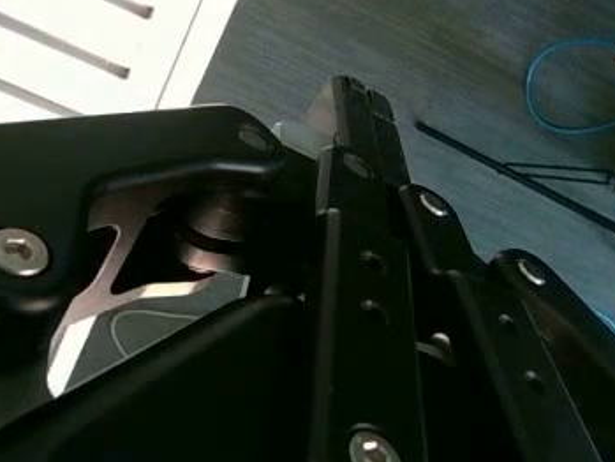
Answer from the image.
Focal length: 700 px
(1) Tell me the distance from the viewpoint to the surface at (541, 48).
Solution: Estimated at 49.2 in.
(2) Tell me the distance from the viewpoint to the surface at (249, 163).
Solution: Estimated at 4.3 in.
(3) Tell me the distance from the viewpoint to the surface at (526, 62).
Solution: Estimated at 49.9 in.
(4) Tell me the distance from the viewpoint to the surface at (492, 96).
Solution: Estimated at 51.6 in.
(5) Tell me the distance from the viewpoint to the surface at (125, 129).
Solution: Estimated at 4.0 in.
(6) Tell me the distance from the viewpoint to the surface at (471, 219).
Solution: Estimated at 58.8 in.
